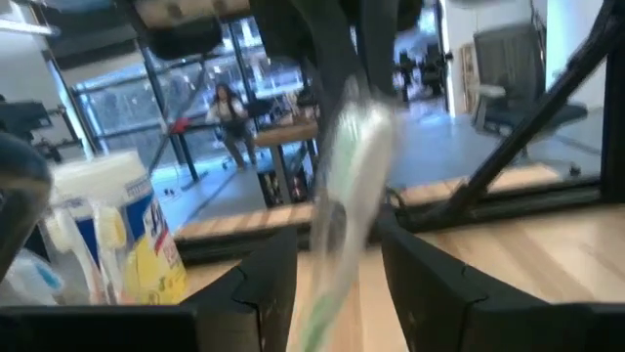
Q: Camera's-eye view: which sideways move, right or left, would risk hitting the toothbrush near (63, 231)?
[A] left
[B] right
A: [A]
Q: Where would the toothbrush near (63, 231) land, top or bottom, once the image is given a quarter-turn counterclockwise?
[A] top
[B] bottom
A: [B]
